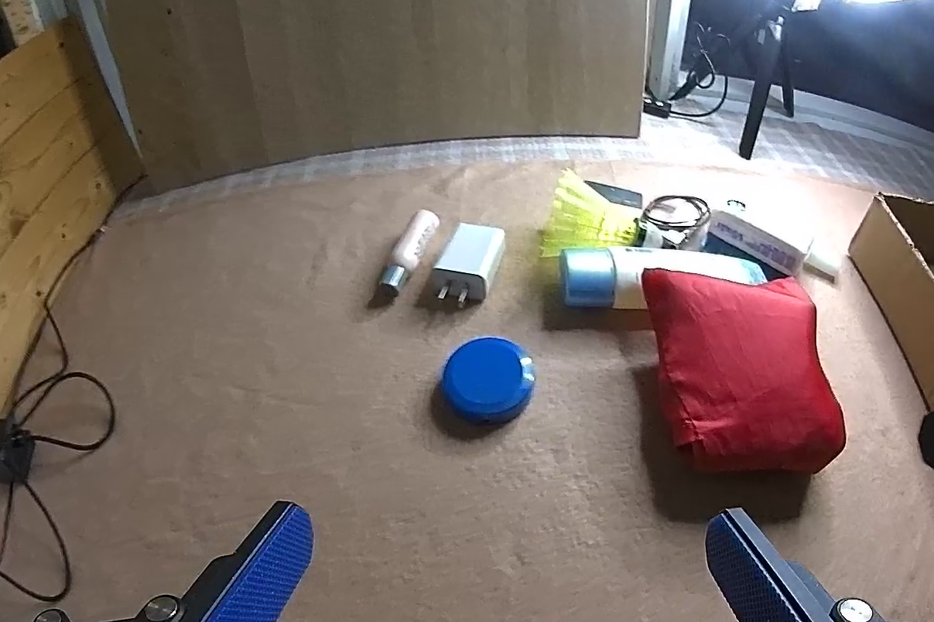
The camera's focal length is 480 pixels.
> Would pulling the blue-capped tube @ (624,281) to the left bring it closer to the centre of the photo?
yes
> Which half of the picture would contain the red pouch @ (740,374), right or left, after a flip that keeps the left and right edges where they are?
right
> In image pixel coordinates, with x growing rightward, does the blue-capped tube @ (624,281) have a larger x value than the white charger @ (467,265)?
yes
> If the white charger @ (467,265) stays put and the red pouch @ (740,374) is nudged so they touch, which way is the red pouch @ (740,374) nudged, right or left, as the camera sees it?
left
